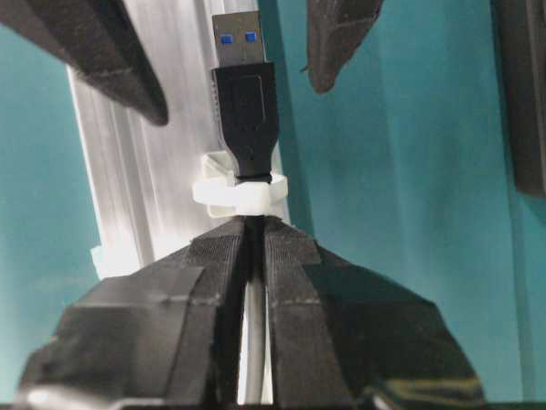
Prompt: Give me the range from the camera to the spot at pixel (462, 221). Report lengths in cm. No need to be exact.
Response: From the look of it, the spot at pixel (462, 221) is 22 cm from the camera.

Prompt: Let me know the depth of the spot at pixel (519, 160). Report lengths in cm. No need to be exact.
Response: The spot at pixel (519, 160) lies at roughly 22 cm from the camera.

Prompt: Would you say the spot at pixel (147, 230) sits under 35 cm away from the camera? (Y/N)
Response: Y

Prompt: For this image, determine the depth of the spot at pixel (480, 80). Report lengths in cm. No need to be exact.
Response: In this image, the depth of the spot at pixel (480, 80) is roughly 22 cm.

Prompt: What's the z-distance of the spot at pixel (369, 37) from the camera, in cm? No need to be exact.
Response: The distance between the lens and the spot at pixel (369, 37) is 21 cm.

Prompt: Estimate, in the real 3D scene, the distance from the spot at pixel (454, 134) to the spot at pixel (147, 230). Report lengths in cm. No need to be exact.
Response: The distance separating the spot at pixel (454, 134) and the spot at pixel (147, 230) is roughly 12 cm.

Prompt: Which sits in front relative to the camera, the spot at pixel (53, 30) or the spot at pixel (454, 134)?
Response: Of the spot at pixel (53, 30) and the spot at pixel (454, 134), the lower depth value goes to the spot at pixel (53, 30).

